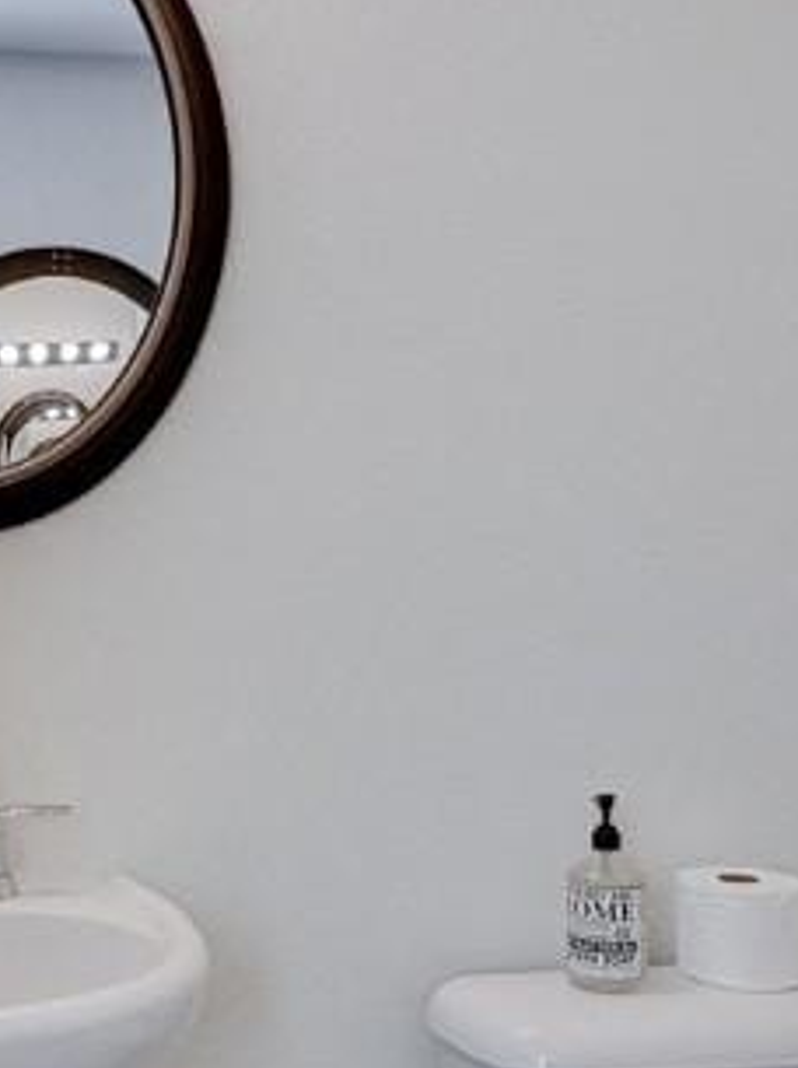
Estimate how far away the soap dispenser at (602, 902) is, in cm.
140.7
